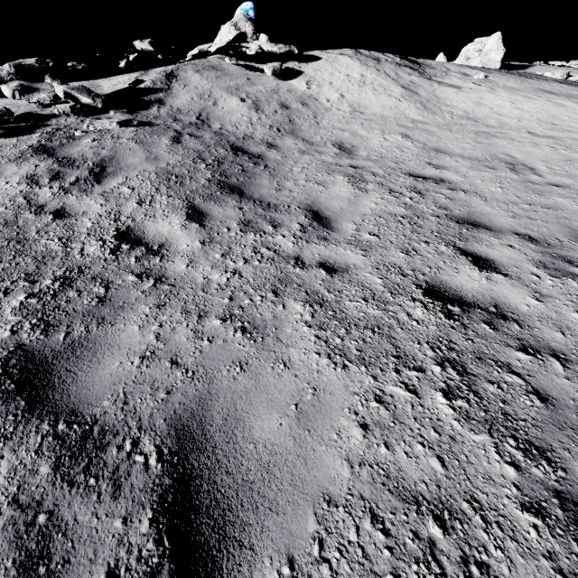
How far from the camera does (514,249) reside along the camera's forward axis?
160 inches

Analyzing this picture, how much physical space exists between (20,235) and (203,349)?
3.52m

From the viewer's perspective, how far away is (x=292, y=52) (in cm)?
1330

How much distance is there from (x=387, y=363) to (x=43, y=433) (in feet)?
8.60

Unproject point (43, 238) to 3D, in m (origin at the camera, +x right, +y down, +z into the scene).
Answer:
(-3.37, -0.69, 3.97)

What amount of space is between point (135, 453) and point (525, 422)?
9.04ft

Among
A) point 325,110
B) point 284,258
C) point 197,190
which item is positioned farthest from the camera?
point 325,110

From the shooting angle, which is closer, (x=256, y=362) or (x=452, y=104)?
(x=256, y=362)

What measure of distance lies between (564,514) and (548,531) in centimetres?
17

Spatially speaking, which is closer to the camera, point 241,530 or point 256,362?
point 241,530

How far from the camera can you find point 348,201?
5.26 m

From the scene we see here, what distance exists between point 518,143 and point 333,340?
9.44 m

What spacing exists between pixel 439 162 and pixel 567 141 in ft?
14.6

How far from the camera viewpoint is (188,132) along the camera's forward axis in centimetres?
754

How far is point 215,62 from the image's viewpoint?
1245 cm

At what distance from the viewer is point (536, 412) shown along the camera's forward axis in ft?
7.20

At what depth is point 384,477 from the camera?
71.4 inches

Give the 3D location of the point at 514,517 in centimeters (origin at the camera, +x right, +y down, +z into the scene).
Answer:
(130, 131, 166)

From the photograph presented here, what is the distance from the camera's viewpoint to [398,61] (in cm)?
1600

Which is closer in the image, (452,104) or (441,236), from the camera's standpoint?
(441,236)

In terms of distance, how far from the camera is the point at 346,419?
2.11 metres

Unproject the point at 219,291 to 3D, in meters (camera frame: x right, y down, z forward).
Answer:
(-0.79, 0.03, 3.32)

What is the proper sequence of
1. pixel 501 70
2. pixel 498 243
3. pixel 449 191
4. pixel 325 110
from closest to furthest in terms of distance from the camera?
pixel 498 243 < pixel 449 191 < pixel 325 110 < pixel 501 70
